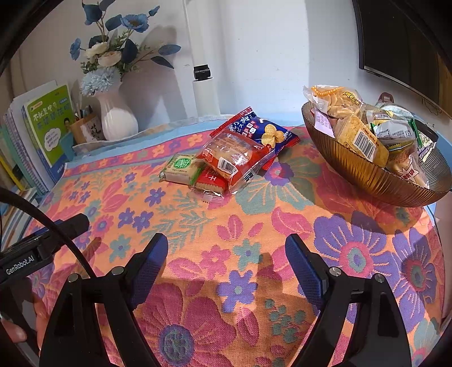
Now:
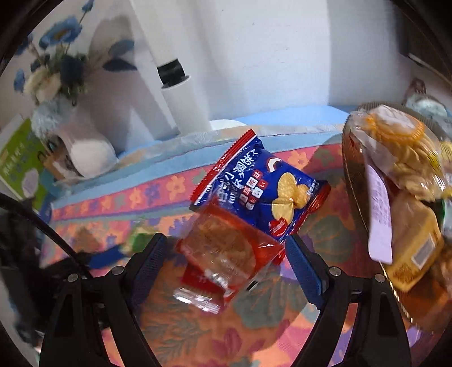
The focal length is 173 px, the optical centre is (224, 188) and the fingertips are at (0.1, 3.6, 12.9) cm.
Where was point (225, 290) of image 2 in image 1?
[231, 171]
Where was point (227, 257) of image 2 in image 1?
[234, 149]
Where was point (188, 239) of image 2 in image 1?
[207, 146]
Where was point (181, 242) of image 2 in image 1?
[202, 150]
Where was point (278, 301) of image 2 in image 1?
[270, 196]
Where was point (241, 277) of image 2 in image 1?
[243, 160]
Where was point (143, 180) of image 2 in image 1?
[168, 139]
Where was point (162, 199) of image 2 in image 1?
[182, 147]
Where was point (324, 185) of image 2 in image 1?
[295, 136]
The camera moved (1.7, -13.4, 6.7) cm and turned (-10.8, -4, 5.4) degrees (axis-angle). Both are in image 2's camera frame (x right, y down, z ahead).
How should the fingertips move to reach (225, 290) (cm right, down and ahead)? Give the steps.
In image 1: (231, 171)
Lens distortion: too large to triangulate
Depth by eye ~ 11.8 cm
Right of the camera ~ 0.0 cm
Down from the camera ~ 7.9 cm
Offset = (right, down, depth) - fingertips = (0.0, 7.9, 11.8) - (0.1, 3.6, 12.9) = (-0.1, 4.3, -1.1) cm
Between the fingers? no
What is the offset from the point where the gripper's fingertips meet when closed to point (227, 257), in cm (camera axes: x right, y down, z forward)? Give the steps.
In image 1: (234, 149)
Lens distortion: small
Without the rotation = (234, 149) rotated by (10.8, 4, -5.4) degrees = (242, 111)
Shift in y = 111 - 257 = -146 px
Pixels from centre = 111 - 188 = -77 px
Depth = (focal length * move down - pixels from centre * move ahead) / shift = (173 * (-13.4) - (-77) * 6.7) / (-146) = (-2318.2 - (-515.9)) / (-146) = -1802.3 / (-146) = 12.3 cm
Right of the camera ~ 0.3 cm
Down from the camera ~ 5.2 cm
Offset = (right, down, depth) - fingertips = (0.3, 5.2, 12.3) - (0.1, 3.6, 12.9) = (0.2, 1.6, -0.6) cm
Between the fingers? maybe
